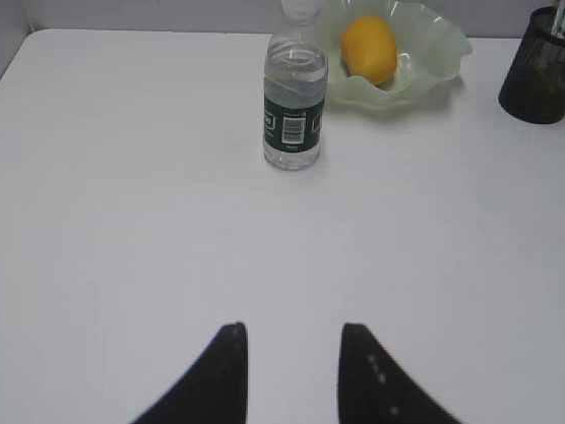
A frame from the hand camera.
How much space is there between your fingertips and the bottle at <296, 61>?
14.0 in

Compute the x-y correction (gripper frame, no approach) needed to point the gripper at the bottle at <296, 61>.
right by 0.3 in, up by 1.9 in

